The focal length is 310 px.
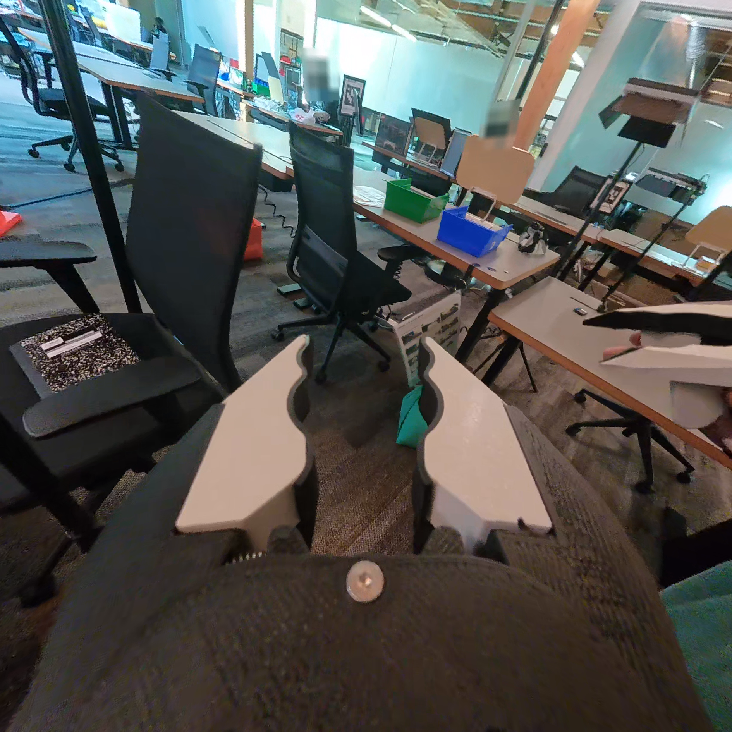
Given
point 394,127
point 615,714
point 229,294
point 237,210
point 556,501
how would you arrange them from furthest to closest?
point 394,127
point 229,294
point 237,210
point 556,501
point 615,714

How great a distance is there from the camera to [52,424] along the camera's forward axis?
0.462 metres

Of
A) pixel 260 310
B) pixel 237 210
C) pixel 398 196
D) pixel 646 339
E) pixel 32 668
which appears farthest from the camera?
pixel 260 310

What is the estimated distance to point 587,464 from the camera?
163.7cm

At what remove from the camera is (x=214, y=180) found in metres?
0.603

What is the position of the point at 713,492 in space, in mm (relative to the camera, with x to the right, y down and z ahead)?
(1920, 701, 1706)

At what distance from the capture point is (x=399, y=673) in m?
0.041

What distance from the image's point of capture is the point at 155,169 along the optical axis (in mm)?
714

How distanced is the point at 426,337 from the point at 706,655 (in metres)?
0.236

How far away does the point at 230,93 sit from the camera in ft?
14.803

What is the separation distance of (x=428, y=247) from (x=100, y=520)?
1415 millimetres

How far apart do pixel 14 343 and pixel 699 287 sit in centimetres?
262.0

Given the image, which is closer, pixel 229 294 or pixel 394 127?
pixel 229 294

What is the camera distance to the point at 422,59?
4640 mm

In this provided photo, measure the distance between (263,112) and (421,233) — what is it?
170.20 inches

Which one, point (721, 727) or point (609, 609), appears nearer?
point (609, 609)

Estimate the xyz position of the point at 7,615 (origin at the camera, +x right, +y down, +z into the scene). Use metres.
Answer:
(-0.886, 0.617, 0.771)

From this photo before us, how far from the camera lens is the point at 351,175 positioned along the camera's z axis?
1016mm

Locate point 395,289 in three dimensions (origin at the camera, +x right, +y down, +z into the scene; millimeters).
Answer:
(149, -381, 1560)

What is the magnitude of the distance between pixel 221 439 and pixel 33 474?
0.445 meters

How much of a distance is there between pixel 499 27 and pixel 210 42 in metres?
3.885

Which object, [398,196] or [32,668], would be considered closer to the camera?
[32,668]

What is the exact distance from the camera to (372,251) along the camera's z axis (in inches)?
121.39
